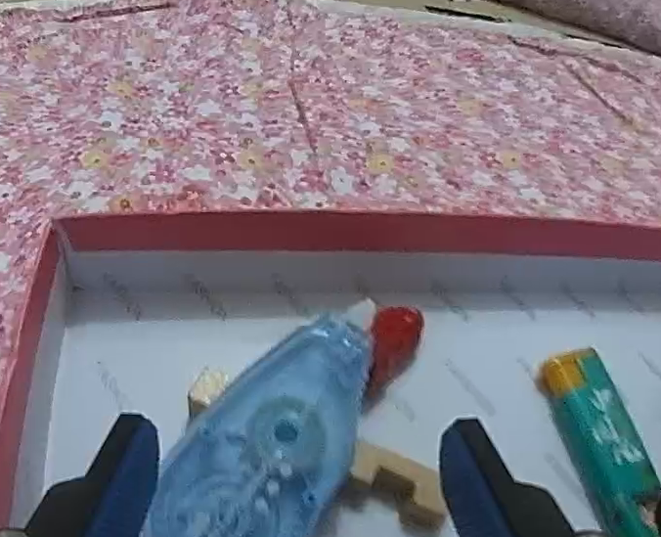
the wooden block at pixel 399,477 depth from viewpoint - 15.0 cm
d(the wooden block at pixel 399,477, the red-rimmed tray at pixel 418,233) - 7.6 cm
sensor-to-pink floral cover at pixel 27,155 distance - 24.3 cm
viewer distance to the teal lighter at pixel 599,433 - 16.6 cm
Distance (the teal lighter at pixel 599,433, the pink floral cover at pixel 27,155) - 25.4 cm
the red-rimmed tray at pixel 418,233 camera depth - 18.6 cm
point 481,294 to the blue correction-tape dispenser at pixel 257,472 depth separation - 7.0 cm
